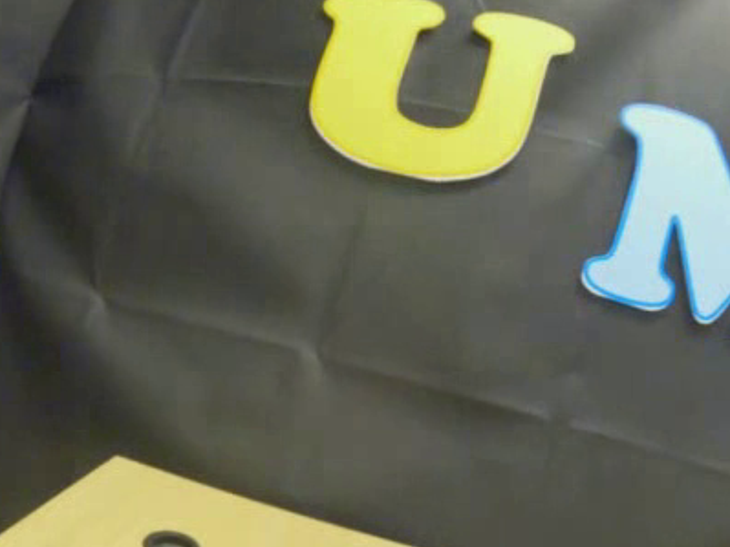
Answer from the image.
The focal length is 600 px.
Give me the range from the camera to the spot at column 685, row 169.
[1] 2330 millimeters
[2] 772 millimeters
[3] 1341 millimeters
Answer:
2
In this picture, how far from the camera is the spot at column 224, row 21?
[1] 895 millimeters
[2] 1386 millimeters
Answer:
1
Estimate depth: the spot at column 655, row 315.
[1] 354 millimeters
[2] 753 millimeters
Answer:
2
